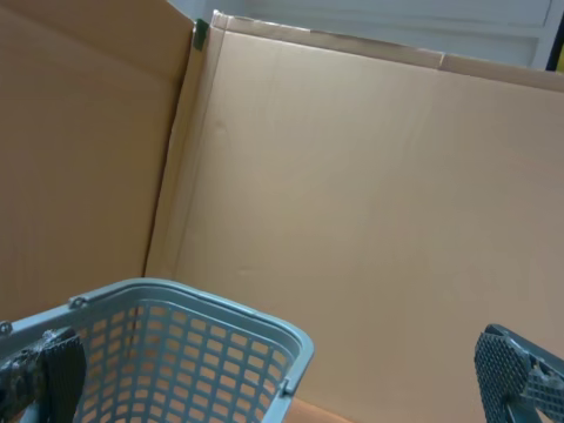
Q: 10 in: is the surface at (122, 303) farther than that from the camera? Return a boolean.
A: True
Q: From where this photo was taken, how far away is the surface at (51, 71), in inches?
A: 22.0 in.
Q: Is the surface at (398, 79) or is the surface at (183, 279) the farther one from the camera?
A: The surface at (183, 279).
